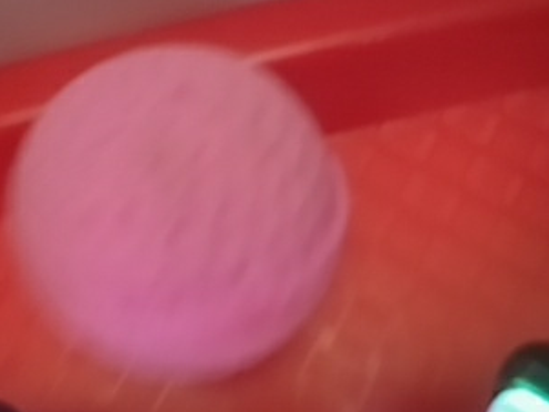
Query: camera to pixel 528,212 distance pls
Result: 96 mm
Query: What is the distance between pixel 528,212 and pixel 372,126, measured point to point?
Result: 29 mm
Query: Can you measure pixel 455,283 to pixel 380,183?
Result: 19 mm
